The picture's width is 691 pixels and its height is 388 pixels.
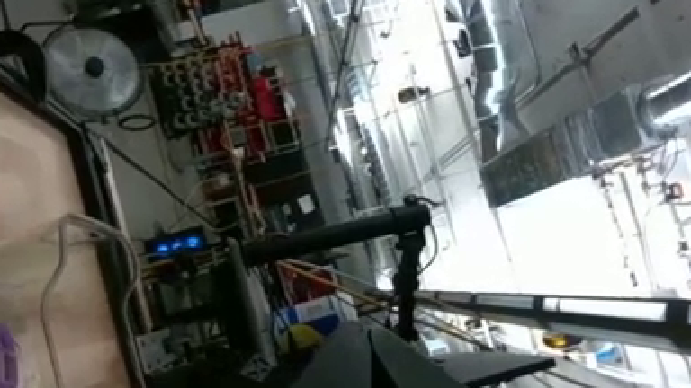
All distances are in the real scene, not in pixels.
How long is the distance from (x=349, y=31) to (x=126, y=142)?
1925 millimetres

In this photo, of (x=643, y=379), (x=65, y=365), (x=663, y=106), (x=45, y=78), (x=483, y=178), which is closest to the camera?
(x=65, y=365)

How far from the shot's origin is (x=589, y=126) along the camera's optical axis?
2864 mm

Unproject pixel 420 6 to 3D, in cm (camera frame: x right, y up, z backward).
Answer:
(55.6, 140.8, -456.5)

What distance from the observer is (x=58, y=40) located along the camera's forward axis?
9.054 feet

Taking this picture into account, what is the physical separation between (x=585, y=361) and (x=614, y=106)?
170.2 cm

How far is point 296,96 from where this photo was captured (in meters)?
4.463

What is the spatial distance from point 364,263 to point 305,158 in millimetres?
936

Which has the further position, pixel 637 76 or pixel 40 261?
pixel 637 76

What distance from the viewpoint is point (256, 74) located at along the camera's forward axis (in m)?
4.346

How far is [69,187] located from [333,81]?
12.862 feet

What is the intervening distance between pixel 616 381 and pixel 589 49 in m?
1.886

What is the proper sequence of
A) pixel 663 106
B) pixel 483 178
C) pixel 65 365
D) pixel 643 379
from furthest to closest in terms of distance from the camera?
1. pixel 483 178
2. pixel 643 379
3. pixel 663 106
4. pixel 65 365

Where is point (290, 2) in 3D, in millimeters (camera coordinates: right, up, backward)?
(-415, 1419, -4470)

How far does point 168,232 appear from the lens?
356.3 cm

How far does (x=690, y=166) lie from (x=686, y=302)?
88.9cm

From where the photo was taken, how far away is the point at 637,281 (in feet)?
9.892

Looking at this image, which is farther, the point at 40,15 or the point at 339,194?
the point at 339,194

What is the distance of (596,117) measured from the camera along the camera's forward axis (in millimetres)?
2811

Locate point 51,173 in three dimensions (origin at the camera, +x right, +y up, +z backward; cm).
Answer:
(-34.6, 2.4, -67.2)

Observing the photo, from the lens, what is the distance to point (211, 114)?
13.460 ft

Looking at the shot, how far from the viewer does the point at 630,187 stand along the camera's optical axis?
9.922 feet

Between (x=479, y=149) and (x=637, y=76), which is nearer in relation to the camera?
(x=637, y=76)
